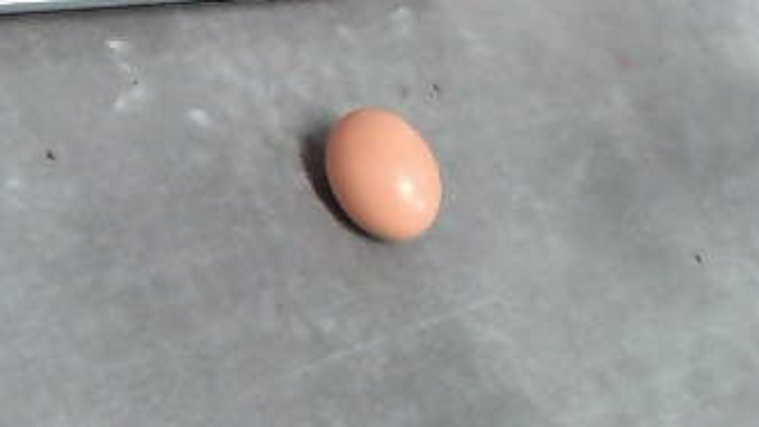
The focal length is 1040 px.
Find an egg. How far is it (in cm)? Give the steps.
Location: (387, 174)
Opposite edges: (351, 113), (413, 236)
Size in pixels = √((413 - 351)² + (236 - 113)²) = 138 px
True size ≈ 5.8 cm
Depth = focal length · true size / size in pixels = 1040 · 5.8 / 138 = 43.7 cm
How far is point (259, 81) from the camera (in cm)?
46.5
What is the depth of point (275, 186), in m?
0.44
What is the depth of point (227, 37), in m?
0.47
